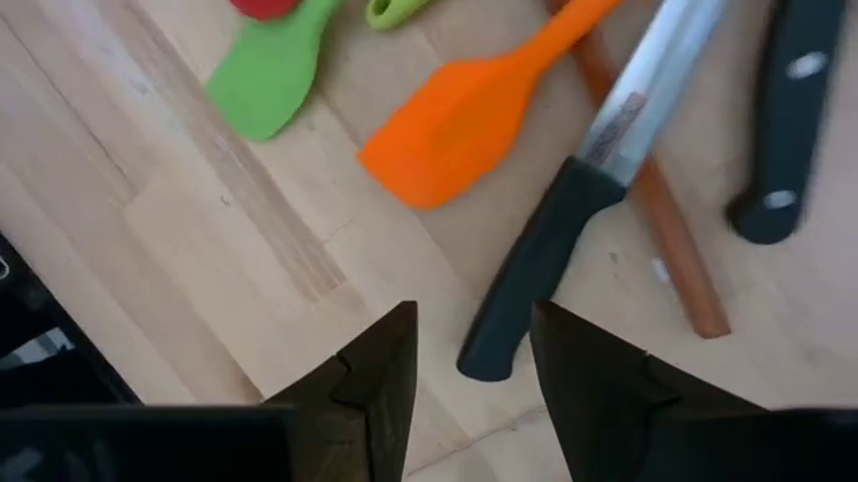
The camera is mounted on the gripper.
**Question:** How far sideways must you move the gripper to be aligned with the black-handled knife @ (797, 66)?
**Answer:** Right: 9.2 centimeters.

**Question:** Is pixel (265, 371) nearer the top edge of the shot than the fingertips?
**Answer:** No.

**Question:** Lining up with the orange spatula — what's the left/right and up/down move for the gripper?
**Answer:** Left: 0.7 centimeters, up: 3.5 centimeters.

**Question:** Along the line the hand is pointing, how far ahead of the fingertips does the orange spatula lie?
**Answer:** 6.3 centimeters.

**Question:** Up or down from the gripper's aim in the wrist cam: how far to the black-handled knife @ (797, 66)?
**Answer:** Up: 6.0 centimeters.

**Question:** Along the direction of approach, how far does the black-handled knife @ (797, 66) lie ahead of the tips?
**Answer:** 3.6 centimeters.

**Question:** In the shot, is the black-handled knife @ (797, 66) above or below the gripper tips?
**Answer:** Above.

